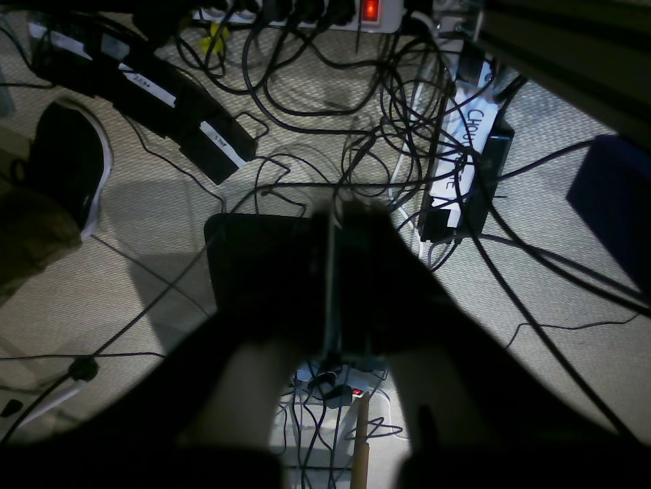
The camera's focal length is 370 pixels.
Given the spot at pixel <104, 276> and the spot at pixel <138, 155>, the farther one from the lens is the spot at pixel <104, 276>.
Seen from the camera, the spot at pixel <85, 272> lies at a depth of 84.4 centimeters.
Along the camera's viewing axis, the spot at pixel <534, 102> is 58.9 centimeters out.
